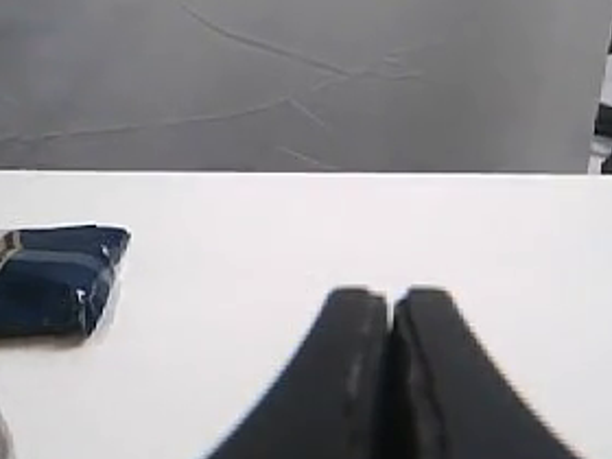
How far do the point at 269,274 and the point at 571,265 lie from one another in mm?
167

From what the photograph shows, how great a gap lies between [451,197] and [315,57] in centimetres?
41.6

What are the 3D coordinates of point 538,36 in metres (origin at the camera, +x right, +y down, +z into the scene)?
(0.226, -0.187, 1.024)

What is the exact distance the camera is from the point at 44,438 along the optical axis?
489 mm

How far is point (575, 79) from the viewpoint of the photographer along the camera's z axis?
3.291 feet

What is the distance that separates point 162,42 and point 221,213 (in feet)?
1.426

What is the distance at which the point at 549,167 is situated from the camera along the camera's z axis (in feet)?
3.439

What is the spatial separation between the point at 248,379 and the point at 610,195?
281 mm

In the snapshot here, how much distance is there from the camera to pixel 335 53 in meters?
1.051

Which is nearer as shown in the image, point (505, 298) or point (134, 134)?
point (505, 298)

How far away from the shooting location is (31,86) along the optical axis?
43.03 inches

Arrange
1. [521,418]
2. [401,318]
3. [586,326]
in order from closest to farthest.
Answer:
[521,418] → [401,318] → [586,326]

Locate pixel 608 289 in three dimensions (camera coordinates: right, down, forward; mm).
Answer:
(161, 32, 569)

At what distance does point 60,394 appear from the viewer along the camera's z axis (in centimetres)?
51.7

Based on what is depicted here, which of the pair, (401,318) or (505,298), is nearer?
(401,318)

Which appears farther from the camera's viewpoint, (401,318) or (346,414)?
(401,318)

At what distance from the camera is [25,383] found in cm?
52.6

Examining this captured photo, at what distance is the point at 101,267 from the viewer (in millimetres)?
583

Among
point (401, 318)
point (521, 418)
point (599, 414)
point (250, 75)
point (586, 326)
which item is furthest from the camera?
point (250, 75)

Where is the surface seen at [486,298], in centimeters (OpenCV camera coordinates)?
(9.5, 3.6, 56.9)

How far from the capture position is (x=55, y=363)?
21.21 inches

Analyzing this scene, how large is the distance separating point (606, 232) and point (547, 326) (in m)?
0.111

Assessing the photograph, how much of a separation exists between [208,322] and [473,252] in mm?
156
